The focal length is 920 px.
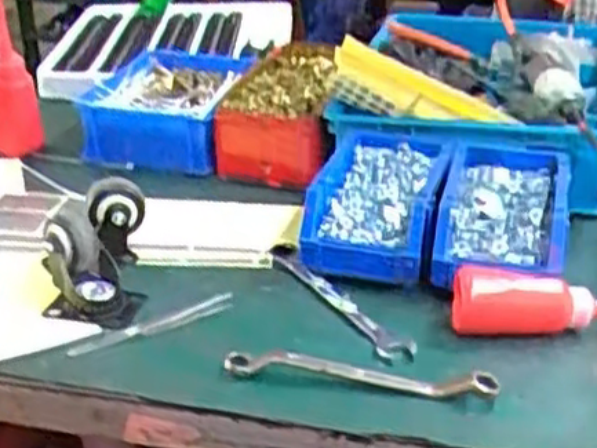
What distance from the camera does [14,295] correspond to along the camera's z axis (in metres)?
0.787

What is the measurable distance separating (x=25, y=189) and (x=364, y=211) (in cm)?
34.7

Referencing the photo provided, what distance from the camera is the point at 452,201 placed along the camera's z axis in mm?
742

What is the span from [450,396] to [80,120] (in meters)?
0.504

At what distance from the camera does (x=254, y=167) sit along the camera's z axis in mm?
878

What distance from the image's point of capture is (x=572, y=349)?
0.651 m

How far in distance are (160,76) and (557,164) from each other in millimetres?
455

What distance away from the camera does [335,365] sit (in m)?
0.624

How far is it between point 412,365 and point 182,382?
0.519 feet

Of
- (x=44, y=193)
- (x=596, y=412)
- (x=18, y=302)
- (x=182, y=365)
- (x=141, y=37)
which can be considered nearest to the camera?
(x=596, y=412)

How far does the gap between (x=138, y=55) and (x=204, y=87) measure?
0.110 m

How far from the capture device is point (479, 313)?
2.202 feet

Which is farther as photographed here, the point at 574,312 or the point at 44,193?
the point at 44,193

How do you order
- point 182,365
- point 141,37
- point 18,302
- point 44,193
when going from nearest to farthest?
1. point 182,365
2. point 18,302
3. point 44,193
4. point 141,37

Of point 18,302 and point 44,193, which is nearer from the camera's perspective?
point 18,302

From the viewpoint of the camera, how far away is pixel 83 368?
661mm

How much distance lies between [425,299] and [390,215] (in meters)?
0.085

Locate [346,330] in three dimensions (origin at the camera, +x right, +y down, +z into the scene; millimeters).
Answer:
(36, 78, 679)

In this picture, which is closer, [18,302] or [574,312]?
[574,312]

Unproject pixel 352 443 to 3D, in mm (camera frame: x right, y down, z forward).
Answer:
(34, 138, 577)

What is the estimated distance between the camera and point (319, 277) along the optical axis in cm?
72.1

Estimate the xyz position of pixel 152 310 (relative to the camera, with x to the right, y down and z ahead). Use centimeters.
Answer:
(-11.0, 6.6, 70.5)

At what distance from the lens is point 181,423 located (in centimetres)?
60.8
